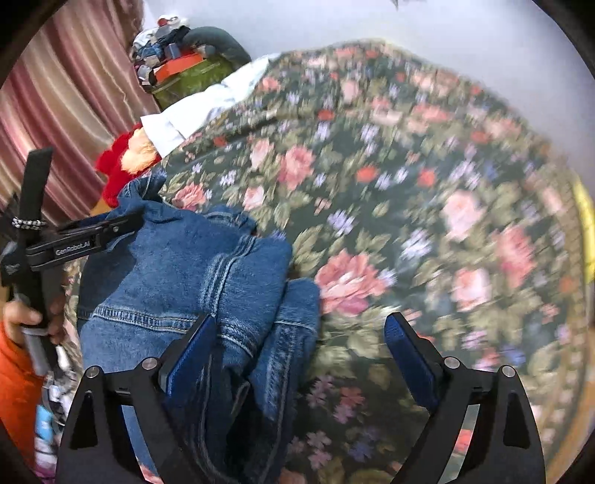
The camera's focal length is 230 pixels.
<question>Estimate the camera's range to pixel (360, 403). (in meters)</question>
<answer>0.127</answer>
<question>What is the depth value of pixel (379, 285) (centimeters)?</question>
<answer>17.7</answer>
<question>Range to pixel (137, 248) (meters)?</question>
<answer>0.167</answer>
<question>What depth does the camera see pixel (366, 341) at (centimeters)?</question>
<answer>15.6</answer>
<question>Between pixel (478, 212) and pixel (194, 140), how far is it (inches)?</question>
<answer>17.0</answer>
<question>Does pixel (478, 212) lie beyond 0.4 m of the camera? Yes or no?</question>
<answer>No</answer>
